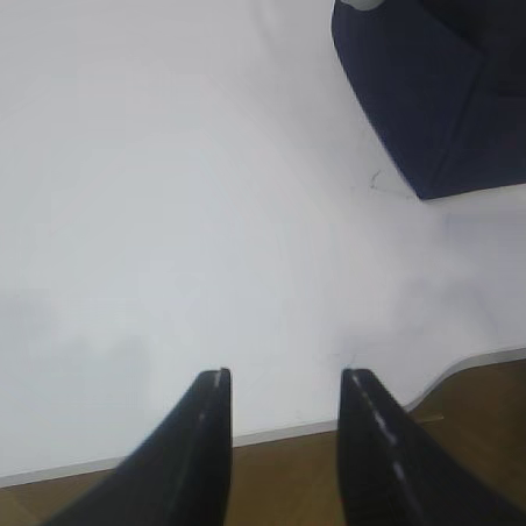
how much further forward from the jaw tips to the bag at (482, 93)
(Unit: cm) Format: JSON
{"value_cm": 24.4}
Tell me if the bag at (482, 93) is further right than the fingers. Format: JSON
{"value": true}
